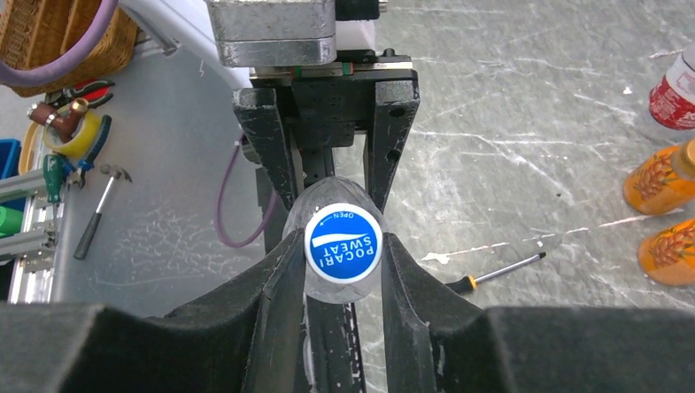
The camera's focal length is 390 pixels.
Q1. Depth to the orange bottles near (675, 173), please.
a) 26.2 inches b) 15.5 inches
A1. b)

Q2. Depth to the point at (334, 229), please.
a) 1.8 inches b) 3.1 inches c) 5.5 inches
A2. c)

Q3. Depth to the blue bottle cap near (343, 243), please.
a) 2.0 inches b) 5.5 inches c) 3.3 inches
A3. b)

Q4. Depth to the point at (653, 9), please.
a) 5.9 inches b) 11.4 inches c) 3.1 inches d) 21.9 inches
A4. d)

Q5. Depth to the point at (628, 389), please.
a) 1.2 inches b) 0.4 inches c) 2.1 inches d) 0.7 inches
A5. a)

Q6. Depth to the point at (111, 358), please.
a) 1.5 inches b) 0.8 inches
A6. a)

